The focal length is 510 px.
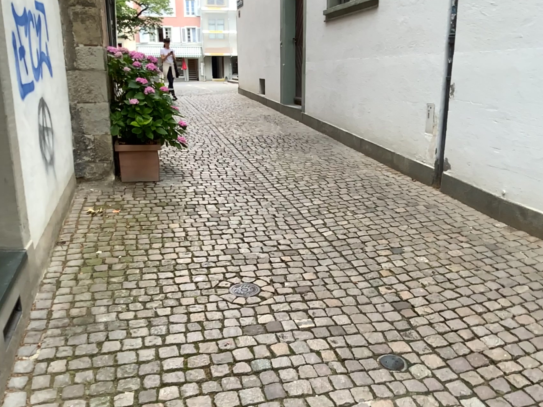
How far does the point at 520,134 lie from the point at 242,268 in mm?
2326

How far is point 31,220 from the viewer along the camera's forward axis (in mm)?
2958

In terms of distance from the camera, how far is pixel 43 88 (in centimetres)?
360

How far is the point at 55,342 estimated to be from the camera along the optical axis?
2.46 meters

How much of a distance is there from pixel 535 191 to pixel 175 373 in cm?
291

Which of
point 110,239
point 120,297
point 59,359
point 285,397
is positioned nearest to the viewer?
point 285,397

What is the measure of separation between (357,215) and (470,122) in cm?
128

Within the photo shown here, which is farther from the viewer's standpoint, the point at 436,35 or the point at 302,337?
the point at 436,35

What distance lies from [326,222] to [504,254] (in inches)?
54.1

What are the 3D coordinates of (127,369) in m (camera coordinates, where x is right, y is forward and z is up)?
(-0.65, 2.30, -0.75)

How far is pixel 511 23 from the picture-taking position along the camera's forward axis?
386 centimetres

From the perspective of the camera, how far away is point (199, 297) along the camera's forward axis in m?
2.98

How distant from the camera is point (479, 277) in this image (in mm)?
3198

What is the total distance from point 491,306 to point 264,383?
1.44 m

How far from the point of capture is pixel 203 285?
3.13 m

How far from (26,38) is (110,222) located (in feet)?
5.04

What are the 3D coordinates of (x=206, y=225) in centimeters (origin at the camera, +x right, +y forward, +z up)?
(-53, 415, -18)

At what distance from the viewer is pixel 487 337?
2592 millimetres

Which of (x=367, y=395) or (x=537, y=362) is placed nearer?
(x=367, y=395)

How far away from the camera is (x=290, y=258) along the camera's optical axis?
3554 millimetres

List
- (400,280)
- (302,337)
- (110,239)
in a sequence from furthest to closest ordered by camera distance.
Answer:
(110,239) > (400,280) > (302,337)

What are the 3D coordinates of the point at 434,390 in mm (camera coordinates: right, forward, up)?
(716, 2232, -823)

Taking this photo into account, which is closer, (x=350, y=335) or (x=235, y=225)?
(x=350, y=335)
